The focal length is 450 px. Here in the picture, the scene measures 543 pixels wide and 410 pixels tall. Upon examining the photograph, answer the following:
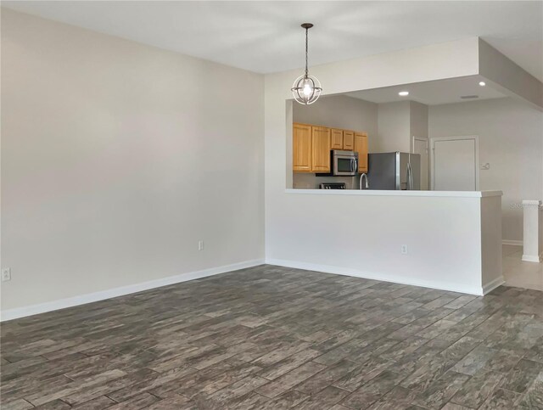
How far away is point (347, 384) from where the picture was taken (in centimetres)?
272

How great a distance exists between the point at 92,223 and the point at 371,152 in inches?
236

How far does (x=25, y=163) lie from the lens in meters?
4.12

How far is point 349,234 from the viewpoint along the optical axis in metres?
5.90

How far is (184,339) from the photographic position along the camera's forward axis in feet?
11.5

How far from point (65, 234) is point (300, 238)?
10.3 ft

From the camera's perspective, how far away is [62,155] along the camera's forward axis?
4.38m

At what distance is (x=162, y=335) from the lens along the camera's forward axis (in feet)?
11.8

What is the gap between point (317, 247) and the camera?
244 inches

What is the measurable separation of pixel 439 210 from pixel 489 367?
2448mm

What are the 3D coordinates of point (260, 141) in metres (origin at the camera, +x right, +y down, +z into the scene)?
(-0.16, -0.94, 6.62)

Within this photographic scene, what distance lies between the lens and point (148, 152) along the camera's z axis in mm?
5145

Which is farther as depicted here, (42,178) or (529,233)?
(529,233)

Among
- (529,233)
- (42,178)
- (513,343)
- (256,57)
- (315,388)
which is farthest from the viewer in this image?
(529,233)

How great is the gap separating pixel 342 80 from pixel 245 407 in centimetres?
444

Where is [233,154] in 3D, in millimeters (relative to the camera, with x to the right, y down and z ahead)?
(-521, -691, 6203)

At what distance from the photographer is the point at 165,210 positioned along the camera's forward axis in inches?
210

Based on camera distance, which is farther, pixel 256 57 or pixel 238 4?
pixel 256 57

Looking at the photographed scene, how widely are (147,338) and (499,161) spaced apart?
24.7 ft

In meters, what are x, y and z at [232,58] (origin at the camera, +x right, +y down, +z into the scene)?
(-0.50, -1.84, 5.65)

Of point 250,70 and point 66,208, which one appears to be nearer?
point 66,208

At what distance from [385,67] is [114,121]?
10.5 feet

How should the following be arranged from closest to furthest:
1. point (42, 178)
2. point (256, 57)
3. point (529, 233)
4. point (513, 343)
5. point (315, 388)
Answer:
1. point (315, 388)
2. point (513, 343)
3. point (42, 178)
4. point (256, 57)
5. point (529, 233)
